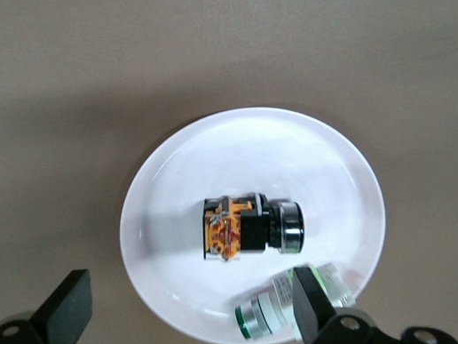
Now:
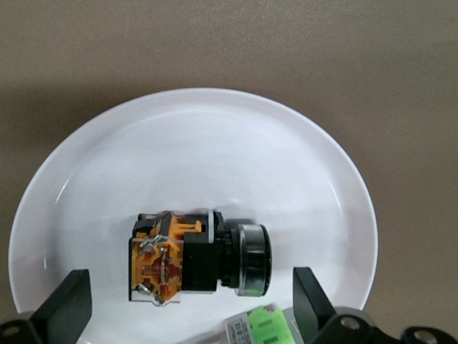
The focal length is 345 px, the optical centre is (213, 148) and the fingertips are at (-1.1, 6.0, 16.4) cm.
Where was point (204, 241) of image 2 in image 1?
[255, 214]
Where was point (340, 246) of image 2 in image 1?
[356, 216]
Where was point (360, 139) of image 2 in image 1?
[368, 133]
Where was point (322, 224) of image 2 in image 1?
[341, 199]
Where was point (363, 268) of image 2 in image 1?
[375, 230]
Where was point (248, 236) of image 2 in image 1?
[286, 210]
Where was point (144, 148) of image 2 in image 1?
[206, 151]
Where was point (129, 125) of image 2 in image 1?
[195, 137]
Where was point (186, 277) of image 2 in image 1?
[243, 241]
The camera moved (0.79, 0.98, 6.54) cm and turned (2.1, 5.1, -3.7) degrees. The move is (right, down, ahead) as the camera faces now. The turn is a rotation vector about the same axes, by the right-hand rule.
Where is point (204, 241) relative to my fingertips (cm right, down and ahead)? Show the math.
Match in image 1: (255, 214)
Lens distortion: small, but the parallax is too slight for a reliable depth
Estimated depth ≈ 15.7 cm
Right of the camera = (x - centre x) * depth / focal length = (204 - 213) * 15.7 / 345 = -0.4 cm
Down from the camera = (y - centre y) * depth / focal length = (241 - 148) * 15.7 / 345 = 4.2 cm
From the fingertips = (right, down, depth) - fingertips = (-0.4, 4.2, 15.7) - (-1.1, 6.0, 16.4) = (0.7, -1.8, -0.7) cm
Is that point where the fingertips would close? no
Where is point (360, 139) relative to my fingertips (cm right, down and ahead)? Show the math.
Match in image 1: (368, 133)
Lens distortion: small
Without the rotation = (368, 133) rotated by (-2.1, -5.1, 3.7) degrees = (333, 155)
Parallax in x = 333 - 360 = -27 px
Pixels from centre = 333 - 213 = 120 px
Depth = (focal length * move right - pixels from centre * move ahead) / parallax = (345 * 0.79 - 120 * 6.54) / (-27) = (272.55 - 784.8) / (-27) = -512.25 / (-27) = 19.0 cm
Right of the camera = (x - centre x) * depth / focal length = (360 - 213) * 19.0 / 345 = 8.1 cm
Down from the camera = (y - centre y) * depth / focal length = (139 - 148) * 19.0 / 345 = -0.5 cm
From the fingertips = (right, down, depth) - fingertips = (8.1, -0.5, 19.0) - (-1.1, 6.0, 16.4) = (9.2, -6.5, 2.6) cm
Is that point where the fingertips would close? no
